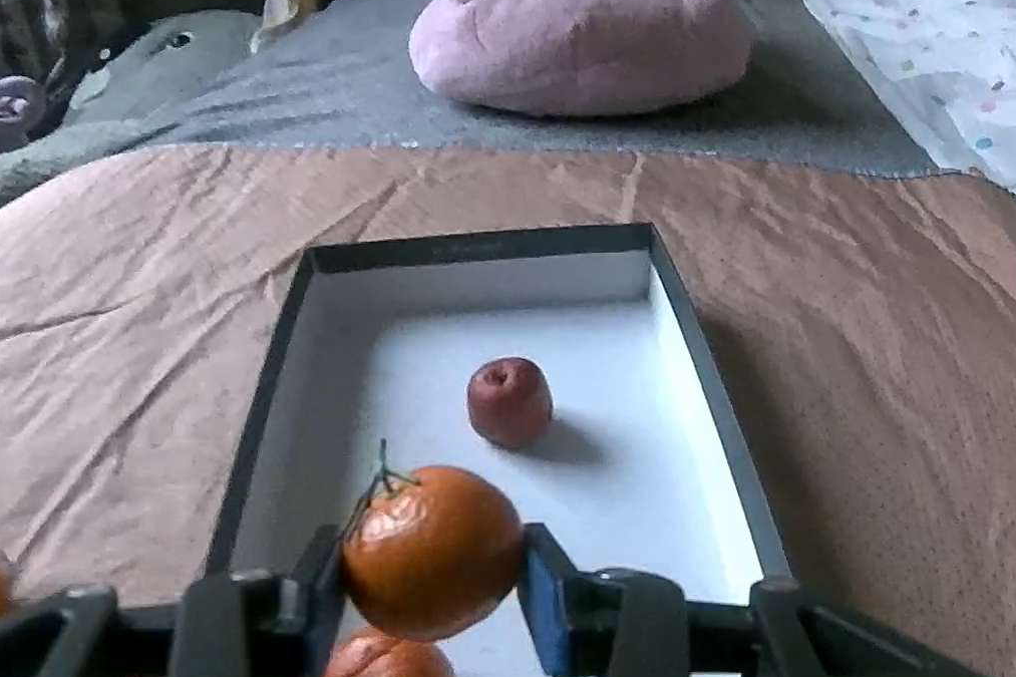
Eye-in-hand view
How wide is the red fruit at [509, 402] from the gripper's point of view?
A: 0.6 inches B: 3.0 inches C: 1.4 inches
C
How far does the camera sit from the stemmed orange at [431, 553]?
A: 4.5 inches B: 0.5 inches C: 2.2 inches D: 1.1 inches
A
How far off is the red fruit at [509, 402] from whoever took this picture?
A: 11.4 inches B: 6.9 inches
A
Say the depth of the box at [256, 427].
A: 4.0 inches B: 6.7 inches C: 11.0 inches D: 18.3 inches
C
